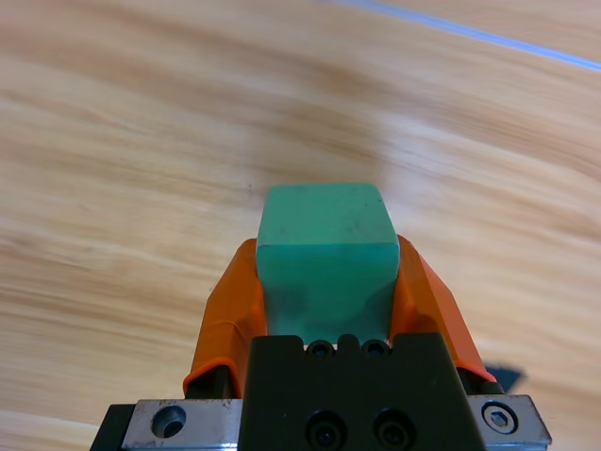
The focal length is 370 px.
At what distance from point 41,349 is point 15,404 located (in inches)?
2.52

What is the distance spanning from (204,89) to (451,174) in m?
0.11

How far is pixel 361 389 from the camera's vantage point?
0.218ft

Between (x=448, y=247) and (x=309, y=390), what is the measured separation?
0.13 meters

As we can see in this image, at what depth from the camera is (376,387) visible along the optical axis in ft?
0.22

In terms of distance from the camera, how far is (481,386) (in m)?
0.08

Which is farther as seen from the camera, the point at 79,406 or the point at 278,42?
the point at 79,406

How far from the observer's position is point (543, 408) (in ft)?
0.76

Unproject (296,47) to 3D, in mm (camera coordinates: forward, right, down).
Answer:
(139, -1, -67)

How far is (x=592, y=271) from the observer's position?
18.1 centimetres

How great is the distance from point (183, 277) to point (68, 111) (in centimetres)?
9.2

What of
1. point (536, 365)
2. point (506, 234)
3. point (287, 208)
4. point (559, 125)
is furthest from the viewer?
point (536, 365)

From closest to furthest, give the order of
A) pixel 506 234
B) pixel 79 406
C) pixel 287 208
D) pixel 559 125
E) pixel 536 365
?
pixel 287 208
pixel 559 125
pixel 506 234
pixel 536 365
pixel 79 406

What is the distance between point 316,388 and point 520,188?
0.14m

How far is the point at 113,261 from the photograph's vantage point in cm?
18.9

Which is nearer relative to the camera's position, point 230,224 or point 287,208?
point 287,208

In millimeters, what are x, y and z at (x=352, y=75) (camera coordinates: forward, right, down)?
(143, 20, -58)

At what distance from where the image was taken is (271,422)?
6.2cm

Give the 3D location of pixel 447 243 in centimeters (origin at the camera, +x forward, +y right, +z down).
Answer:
(17.7, 7.0, 0.9)

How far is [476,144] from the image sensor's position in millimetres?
154

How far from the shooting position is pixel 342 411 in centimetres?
6.3

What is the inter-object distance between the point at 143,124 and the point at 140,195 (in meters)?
0.03

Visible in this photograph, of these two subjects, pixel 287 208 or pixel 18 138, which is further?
pixel 18 138
